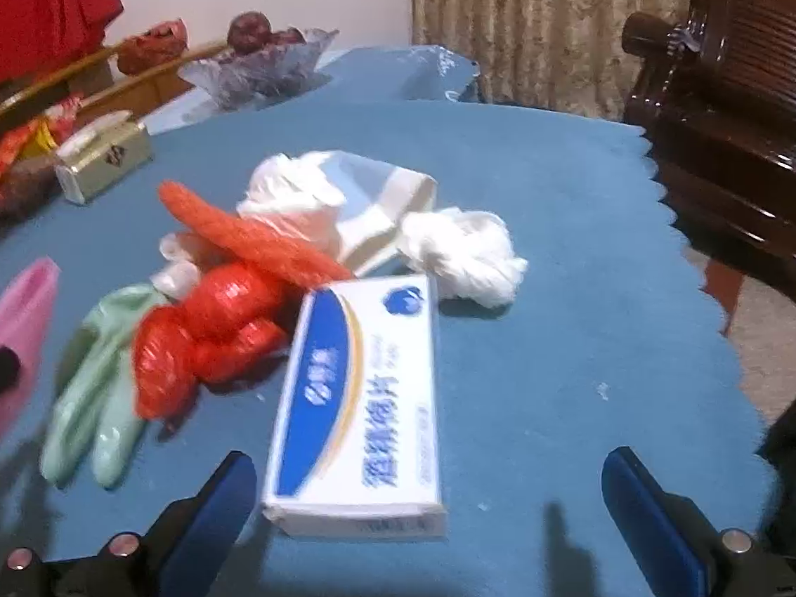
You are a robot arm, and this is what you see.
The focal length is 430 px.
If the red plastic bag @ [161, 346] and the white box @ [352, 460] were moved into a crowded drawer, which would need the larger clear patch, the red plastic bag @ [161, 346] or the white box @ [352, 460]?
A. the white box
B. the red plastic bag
A

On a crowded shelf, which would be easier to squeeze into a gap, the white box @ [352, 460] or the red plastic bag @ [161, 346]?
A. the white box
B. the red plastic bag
B

